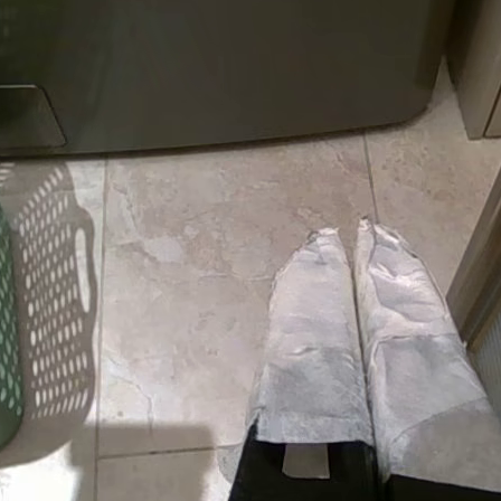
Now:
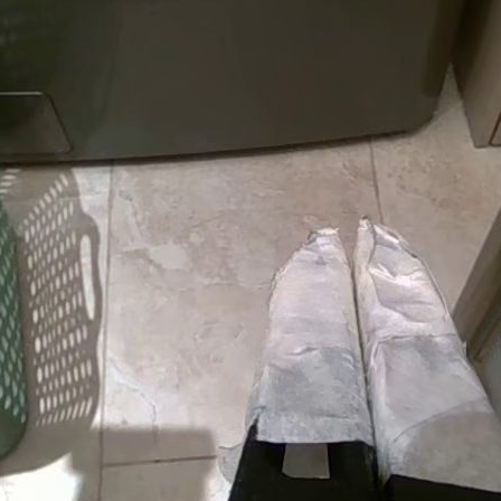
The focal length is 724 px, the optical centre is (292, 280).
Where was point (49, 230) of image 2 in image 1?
[44, 224]
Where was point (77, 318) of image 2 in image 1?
[73, 311]
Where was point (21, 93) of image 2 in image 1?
[15, 86]
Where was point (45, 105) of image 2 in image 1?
[39, 98]
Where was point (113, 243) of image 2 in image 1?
[108, 236]
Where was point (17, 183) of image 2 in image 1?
[11, 177]
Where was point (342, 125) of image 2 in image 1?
[337, 118]
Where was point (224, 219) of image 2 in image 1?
[219, 212]
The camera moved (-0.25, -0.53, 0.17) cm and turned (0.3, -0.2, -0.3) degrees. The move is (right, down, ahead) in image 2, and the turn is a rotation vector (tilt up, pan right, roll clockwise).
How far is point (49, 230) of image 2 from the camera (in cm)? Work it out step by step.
Same point in image 1: (44, 224)
Lens distortion: small
Corrected for the turn = (44, 224) rotated by (-0.3, 0.2, 0.3) degrees = (47, 227)
Parallax in y = 227 - 230 = -3 px, too small to triangulate
Depth by eye ~ 88.3 cm
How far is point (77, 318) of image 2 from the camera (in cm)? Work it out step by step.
Same point in image 1: (73, 311)
Lens distortion: small
Corrected for the turn = (73, 311) rotated by (-0.3, 0.2, 0.3) degrees = (76, 314)
Parallax in y = 314 - 318 = -4 px, too small to triangulate
Depth by eye ~ 83.0 cm
